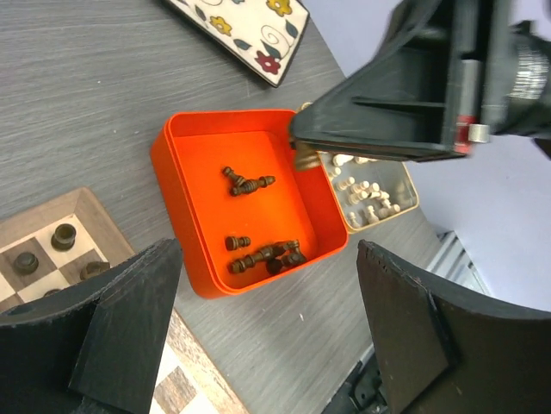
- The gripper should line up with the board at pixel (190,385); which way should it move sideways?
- Left.
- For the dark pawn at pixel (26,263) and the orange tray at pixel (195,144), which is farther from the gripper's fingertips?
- The orange tray.
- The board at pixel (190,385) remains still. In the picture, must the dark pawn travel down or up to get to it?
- Down.
